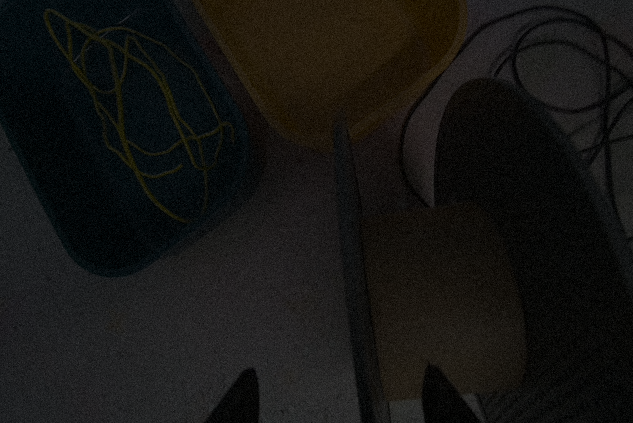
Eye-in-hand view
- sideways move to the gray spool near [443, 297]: 4.4 centimeters right
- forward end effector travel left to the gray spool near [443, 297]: 3.4 centimeters
